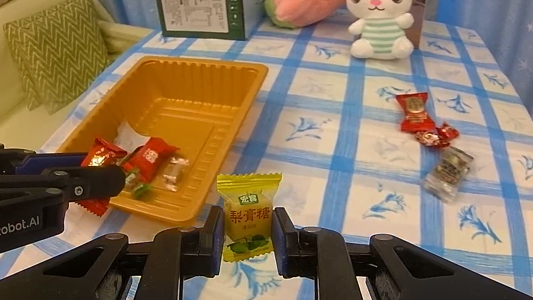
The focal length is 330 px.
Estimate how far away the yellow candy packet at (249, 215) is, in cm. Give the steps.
Physical size ≈ 3.7 cm
Edge pixels: (249, 174), (251, 257)
Size in the image = √((251 − 249)² + (257 − 174)²) = 83 px
Depth = focal length × physical size / size in the image = 330 × 3.7 / 83 = 14.7 cm
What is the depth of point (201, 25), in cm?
67.2
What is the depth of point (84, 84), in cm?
122.5
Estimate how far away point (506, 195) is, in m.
0.323
